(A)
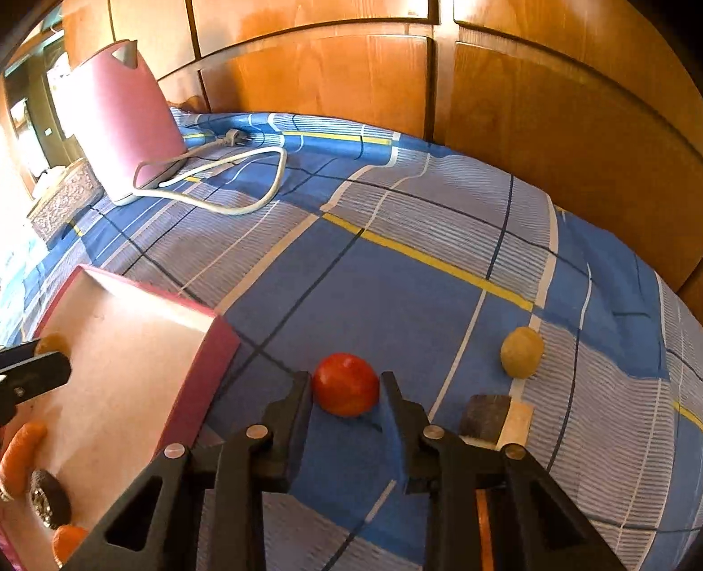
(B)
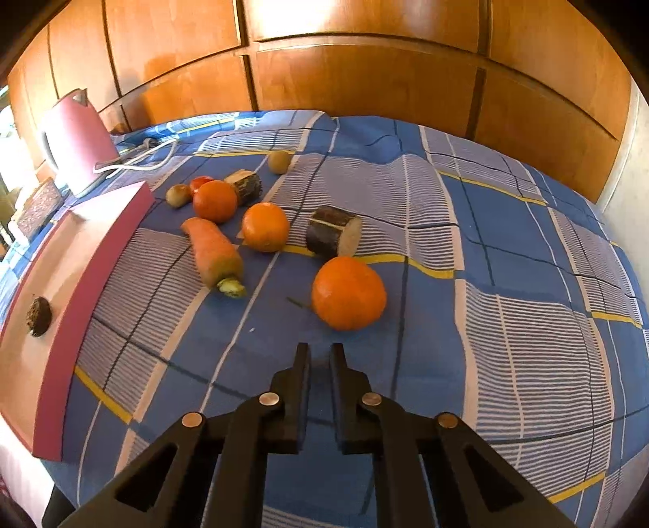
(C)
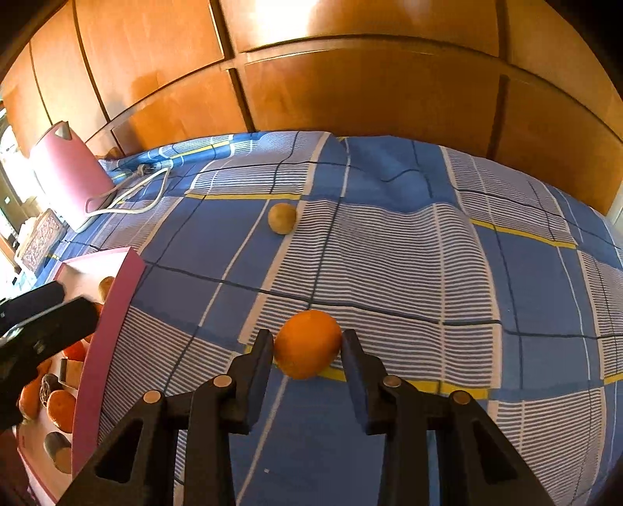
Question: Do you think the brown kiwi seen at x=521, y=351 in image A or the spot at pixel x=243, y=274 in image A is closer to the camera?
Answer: The brown kiwi seen at x=521, y=351 in image A

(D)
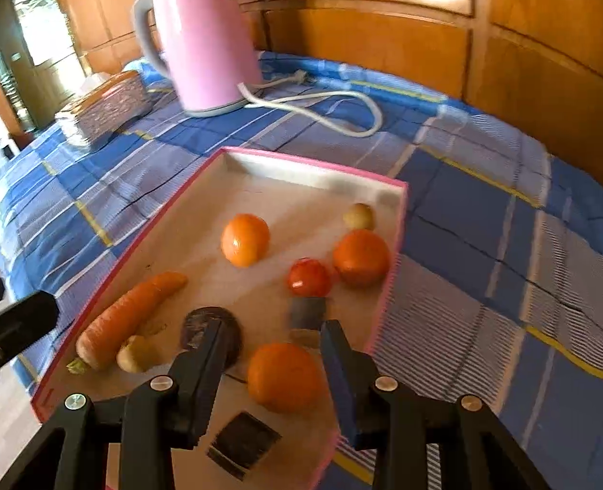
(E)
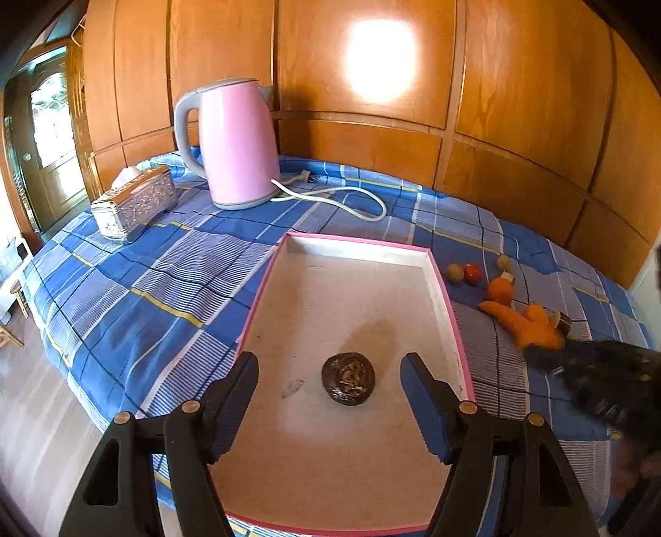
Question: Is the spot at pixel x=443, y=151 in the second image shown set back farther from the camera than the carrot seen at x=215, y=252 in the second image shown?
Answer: Yes

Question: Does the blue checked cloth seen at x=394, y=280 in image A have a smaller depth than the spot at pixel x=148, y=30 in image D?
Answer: Yes

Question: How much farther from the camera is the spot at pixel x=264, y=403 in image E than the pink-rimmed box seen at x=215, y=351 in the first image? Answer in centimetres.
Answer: 6.5 centimetres

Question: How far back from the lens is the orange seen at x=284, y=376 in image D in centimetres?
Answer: Approximately 14.1 centimetres

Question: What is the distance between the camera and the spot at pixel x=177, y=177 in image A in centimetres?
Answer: Approximately 28.7 centimetres

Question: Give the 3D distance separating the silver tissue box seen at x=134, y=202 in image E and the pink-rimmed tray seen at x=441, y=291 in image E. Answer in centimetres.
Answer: Approximately 52.0 centimetres

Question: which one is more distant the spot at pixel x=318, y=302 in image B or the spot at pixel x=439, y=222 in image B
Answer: The spot at pixel x=439, y=222 in image B

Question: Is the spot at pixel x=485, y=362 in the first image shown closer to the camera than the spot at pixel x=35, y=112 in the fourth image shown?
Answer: Yes

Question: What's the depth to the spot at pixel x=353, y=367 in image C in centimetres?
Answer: Approximately 9.1 centimetres

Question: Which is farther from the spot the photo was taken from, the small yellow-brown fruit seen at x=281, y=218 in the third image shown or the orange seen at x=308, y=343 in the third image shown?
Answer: The small yellow-brown fruit

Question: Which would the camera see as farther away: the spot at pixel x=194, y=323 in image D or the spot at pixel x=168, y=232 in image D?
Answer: The spot at pixel x=168, y=232 in image D

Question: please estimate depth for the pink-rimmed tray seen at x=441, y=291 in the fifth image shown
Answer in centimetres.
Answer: Approximately 25.8 centimetres

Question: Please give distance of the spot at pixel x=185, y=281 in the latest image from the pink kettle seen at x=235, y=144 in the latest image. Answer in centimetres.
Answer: Approximately 24.1 centimetres

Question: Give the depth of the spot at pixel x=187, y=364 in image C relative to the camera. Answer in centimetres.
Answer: Approximately 14.8 centimetres

